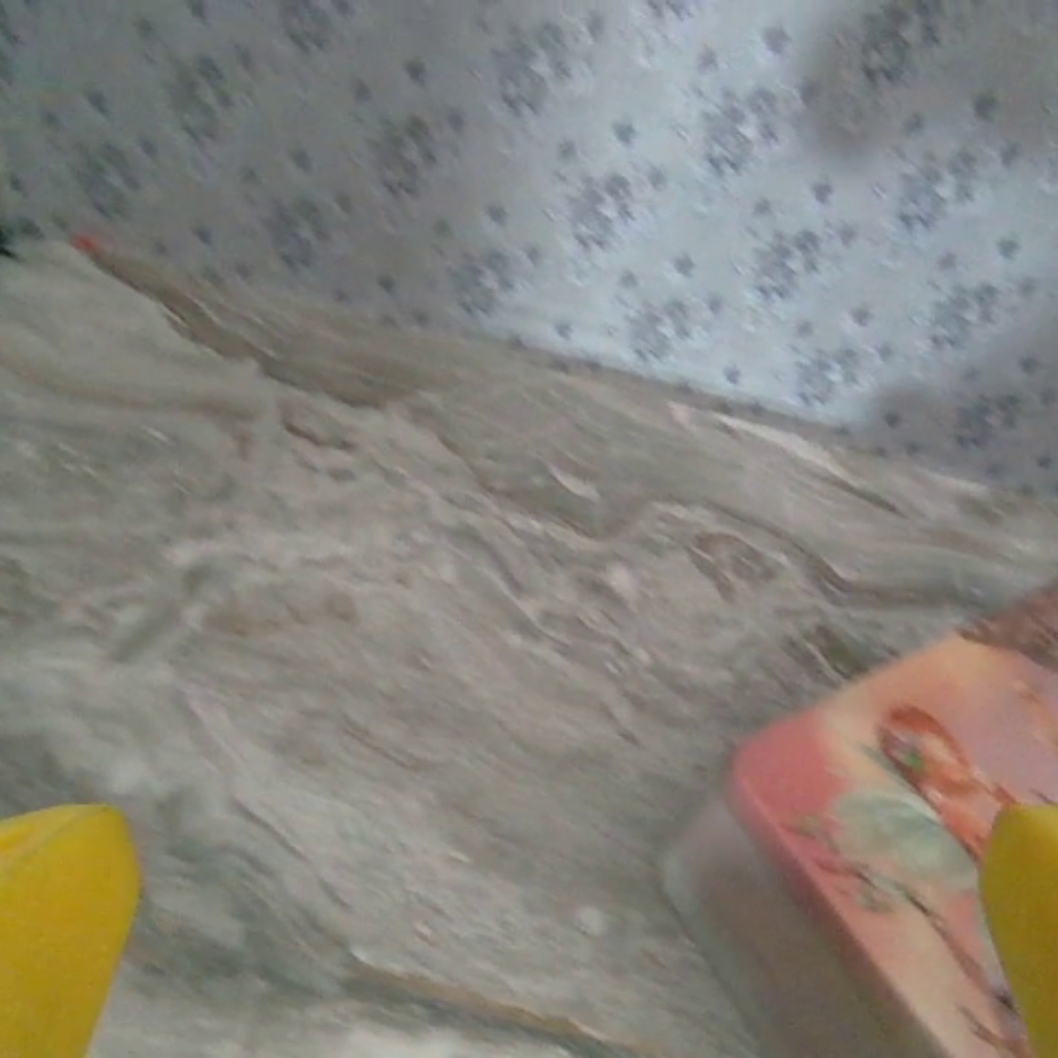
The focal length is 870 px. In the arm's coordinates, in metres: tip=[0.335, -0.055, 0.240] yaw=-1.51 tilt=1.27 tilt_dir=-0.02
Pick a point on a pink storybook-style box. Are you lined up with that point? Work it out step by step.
Pink storybook-style box: pixel (825, 880)
Going straight down, the gripper lands: below the image
Error right in the image ≈ 0.120 m
Error up in the image ≈ 0.072 m
Image right, in the arm's axes = (cos(yaw), sin(yaw)) = (cos(-1.51), sin(-1.51)) = (0.061, -0.998)
Image up, in the arm's axes = (-sin(yaw), cos(yaw)) = (0.998, 0.061)
Move = error right · image right + error up · image up = 0.120 · (0.061, -0.998) + 0.072 · (0.998, 0.061) = (0.079, -0.115) m
Goal = tip + move = (0.335, -0.055) + (0.079, -0.115) = (0.414, -0.170) m
Distance to move = √(0.079² + (-0.115)²) = 0.140 m
Lined up (within 0.02 m)? 0.140 ≥ 0.02, so no
